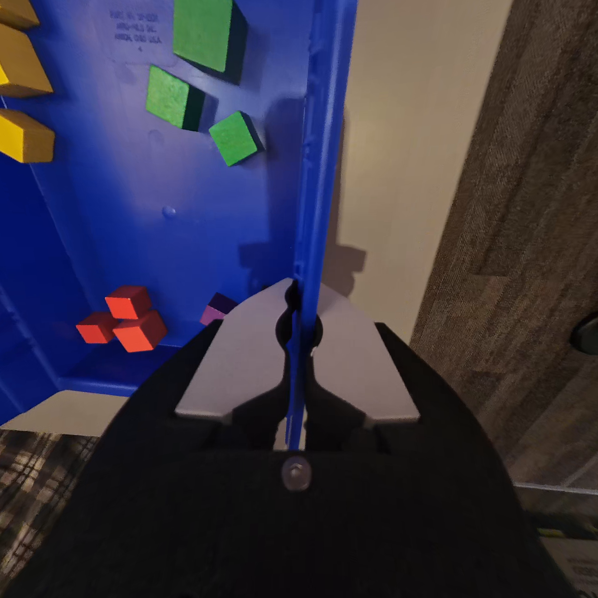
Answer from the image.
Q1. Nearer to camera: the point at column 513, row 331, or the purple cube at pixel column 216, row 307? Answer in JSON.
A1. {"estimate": "purple cube at pixel column 216, row 307"}

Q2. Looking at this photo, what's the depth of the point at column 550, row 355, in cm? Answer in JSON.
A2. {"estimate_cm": 112.1}

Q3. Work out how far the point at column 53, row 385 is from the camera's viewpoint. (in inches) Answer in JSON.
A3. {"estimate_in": 8.0}

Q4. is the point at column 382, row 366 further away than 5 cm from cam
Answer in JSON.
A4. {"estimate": true}

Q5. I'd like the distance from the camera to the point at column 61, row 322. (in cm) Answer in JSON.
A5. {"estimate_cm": 20.3}

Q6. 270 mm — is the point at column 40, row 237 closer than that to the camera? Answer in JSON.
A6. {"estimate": true}

